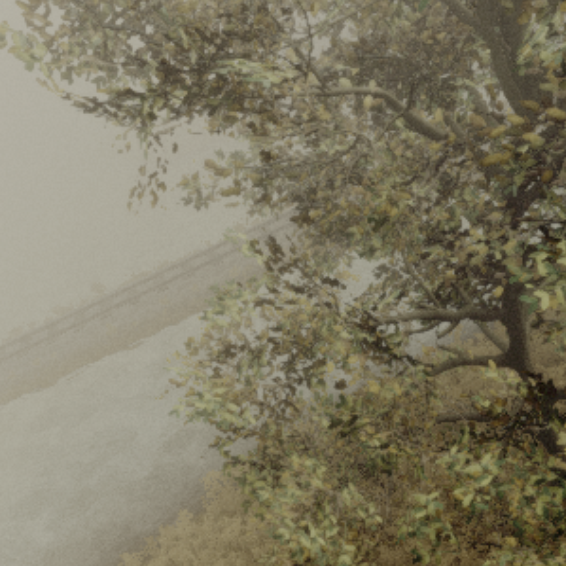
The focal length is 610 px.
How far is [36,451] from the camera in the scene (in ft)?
69.0

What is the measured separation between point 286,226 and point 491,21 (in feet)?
68.9

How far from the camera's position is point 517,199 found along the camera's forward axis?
913 centimetres

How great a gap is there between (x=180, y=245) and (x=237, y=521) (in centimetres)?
2401

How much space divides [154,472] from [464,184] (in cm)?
1278

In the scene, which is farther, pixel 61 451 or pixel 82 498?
pixel 61 451

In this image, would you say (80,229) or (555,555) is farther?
(80,229)

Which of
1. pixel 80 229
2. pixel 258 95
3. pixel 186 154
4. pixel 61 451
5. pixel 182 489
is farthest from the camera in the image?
pixel 186 154

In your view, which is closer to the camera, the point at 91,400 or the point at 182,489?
the point at 182,489

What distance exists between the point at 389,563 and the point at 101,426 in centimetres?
1263

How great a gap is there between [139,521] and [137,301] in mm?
13587

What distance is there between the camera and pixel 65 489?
18.3 metres

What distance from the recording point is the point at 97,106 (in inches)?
252

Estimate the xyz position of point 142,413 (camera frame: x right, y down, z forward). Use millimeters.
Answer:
(-4970, 4658, 20732)

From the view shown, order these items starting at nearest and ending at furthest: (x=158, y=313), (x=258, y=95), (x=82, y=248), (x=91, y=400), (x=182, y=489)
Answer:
(x=258, y=95), (x=182, y=489), (x=91, y=400), (x=158, y=313), (x=82, y=248)

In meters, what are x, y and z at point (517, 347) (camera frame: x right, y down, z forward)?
(3.88, 1.12, 10.24)

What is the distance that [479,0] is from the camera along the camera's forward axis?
7.86 meters

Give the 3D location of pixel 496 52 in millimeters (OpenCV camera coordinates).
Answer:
(2679, -2856, 8256)

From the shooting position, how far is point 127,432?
1999 cm
